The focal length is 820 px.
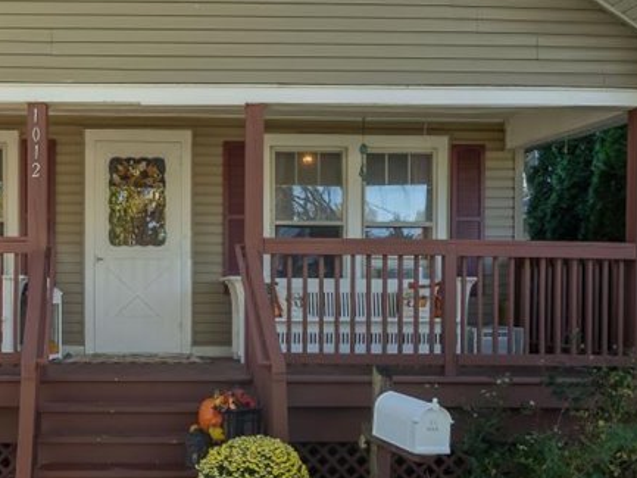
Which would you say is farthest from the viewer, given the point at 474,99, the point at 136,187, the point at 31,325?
the point at 136,187

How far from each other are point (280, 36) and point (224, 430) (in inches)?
122

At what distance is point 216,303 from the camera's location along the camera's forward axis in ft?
27.2

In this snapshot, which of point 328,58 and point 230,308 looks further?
point 230,308

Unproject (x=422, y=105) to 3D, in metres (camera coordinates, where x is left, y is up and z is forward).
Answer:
(-0.78, 1.06, 6.76)

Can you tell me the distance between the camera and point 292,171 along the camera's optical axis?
8549 mm

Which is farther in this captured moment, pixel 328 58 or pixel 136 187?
pixel 136 187

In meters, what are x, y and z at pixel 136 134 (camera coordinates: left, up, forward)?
(1.86, 1.05, 8.09)

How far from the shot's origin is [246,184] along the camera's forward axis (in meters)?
6.37

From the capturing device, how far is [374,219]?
8625mm

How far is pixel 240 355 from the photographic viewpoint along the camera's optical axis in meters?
7.37

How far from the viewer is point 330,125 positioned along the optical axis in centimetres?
849

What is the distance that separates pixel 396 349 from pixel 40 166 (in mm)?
3266

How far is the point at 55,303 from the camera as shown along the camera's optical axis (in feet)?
24.3

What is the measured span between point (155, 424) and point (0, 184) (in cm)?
334

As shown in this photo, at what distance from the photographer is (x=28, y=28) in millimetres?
6101

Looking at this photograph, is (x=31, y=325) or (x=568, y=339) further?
(x=568, y=339)

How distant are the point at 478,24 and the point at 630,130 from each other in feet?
4.91

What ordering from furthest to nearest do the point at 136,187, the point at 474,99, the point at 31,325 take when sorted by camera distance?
the point at 136,187 > the point at 474,99 > the point at 31,325

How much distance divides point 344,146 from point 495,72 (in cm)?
209

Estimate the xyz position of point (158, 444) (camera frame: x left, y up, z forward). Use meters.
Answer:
(1.15, -1.46, 5.67)

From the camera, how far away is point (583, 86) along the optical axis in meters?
6.98

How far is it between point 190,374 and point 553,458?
2666 millimetres
